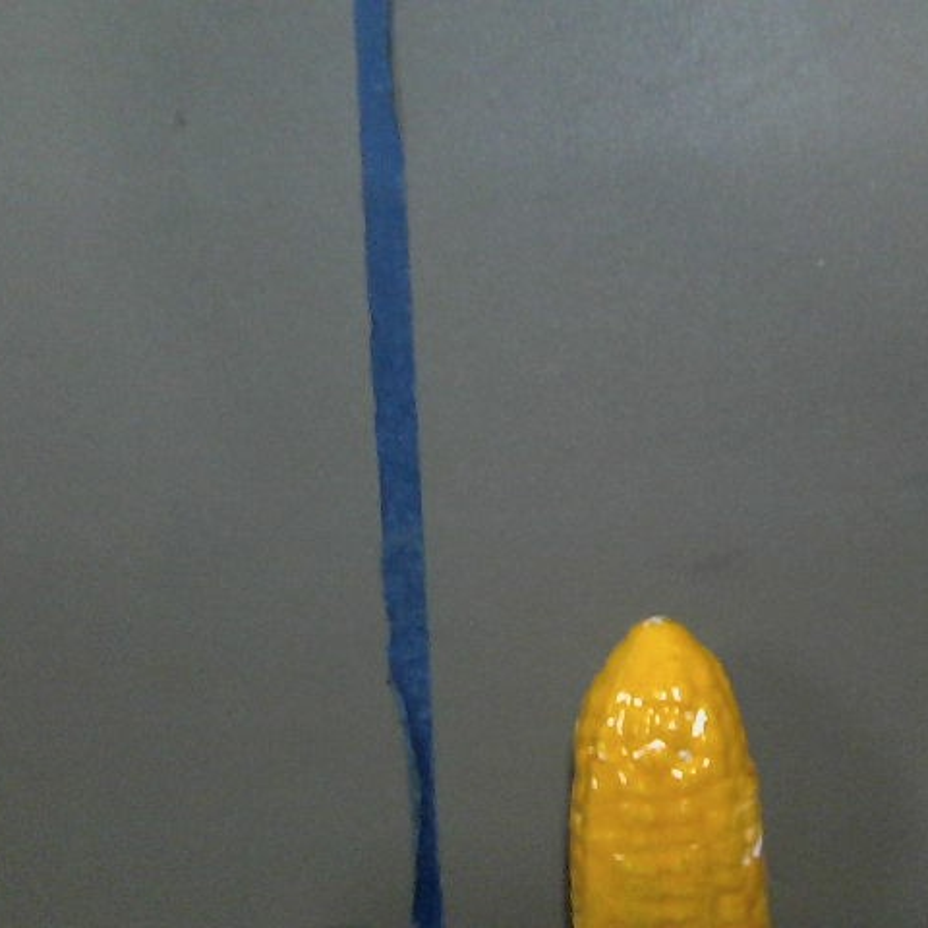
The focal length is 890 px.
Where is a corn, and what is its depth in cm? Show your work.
Pixel: (667, 830)
Endpoints: (575, 773), (754, 773)
Span in the image = 754 - 575 = 179 px
Physical span ≈ 3.5 cm
Depth = focal length · physical span / span in the image = 890 · 3.5 / 179 = 17.4 cm
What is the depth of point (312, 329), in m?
0.203
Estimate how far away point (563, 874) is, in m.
0.205
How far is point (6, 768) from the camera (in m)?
0.210
